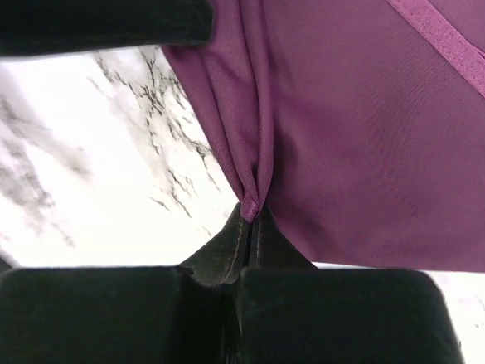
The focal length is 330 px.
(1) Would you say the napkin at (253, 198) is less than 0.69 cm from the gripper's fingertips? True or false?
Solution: false
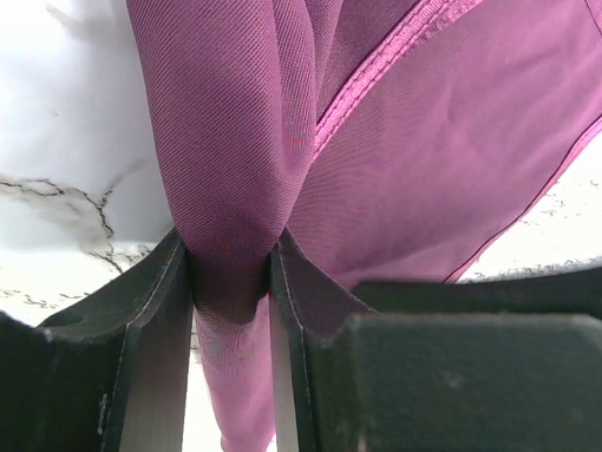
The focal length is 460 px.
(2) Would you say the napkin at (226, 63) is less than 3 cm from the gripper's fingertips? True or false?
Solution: false
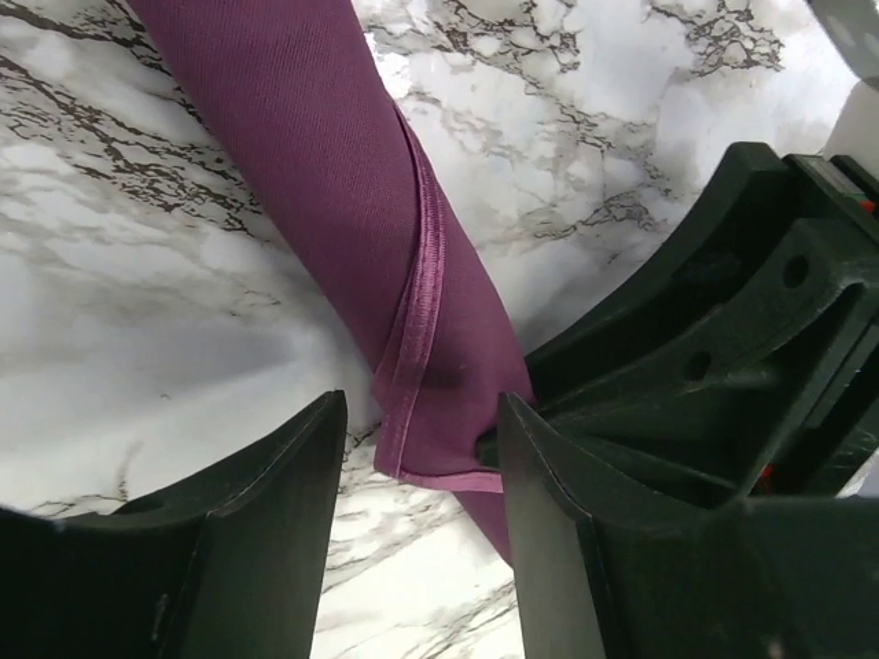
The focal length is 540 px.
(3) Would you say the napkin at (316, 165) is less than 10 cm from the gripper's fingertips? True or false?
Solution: true
